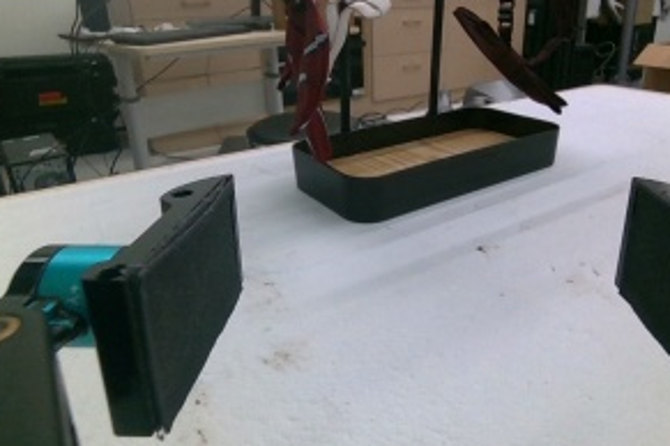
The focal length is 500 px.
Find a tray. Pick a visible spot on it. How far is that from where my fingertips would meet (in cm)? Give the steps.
Where the fingertips would meet: pixel (426, 209), depth ≈ 11.2 cm
Tray: pixel (364, 182), depth ≈ 29.5 cm
Ahead = object depth - fingertip depth = 29.5 - 11.2 = 18.3 cm
Right of the fingertips ≈ -1.9 cm
Down from the fingertips ≈ -0.5 cm
Distance = √(ahead² + right² + down²) = √(18.3² + (-1.9)² + (-0.5)²) = 18.4 cm
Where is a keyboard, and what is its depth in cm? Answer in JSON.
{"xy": [212, 31], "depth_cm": 152.3}
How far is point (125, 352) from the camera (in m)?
0.069
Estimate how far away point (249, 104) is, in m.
2.091
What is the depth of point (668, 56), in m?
2.151
